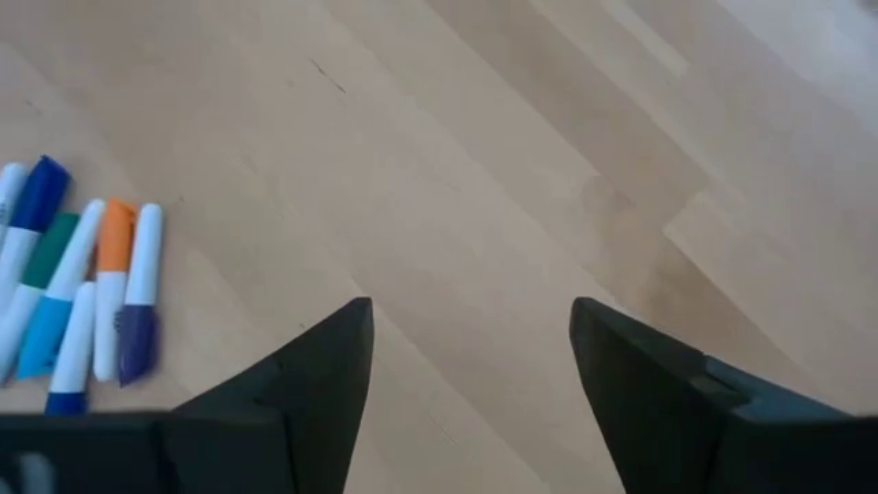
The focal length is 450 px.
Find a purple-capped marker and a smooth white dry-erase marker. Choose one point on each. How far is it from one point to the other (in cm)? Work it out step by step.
Purple-capped marker: pixel (139, 321), depth: about 20.9 cm
Smooth white dry-erase marker: pixel (47, 324), depth: about 20.5 cm
Offset across the image: about 4.0 cm
Depth offset = 20.9 - 20.5 = 0.4 cm
Distance = sqrt(offset across the image^2 + depth offset^2) = sqrt(4.0^2 + 0.4^2) = 4.0 cm
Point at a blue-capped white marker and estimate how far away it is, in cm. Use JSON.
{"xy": [37, 203], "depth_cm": 21.7}
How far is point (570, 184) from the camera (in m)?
0.249
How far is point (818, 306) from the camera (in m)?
0.246
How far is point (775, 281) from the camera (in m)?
0.247
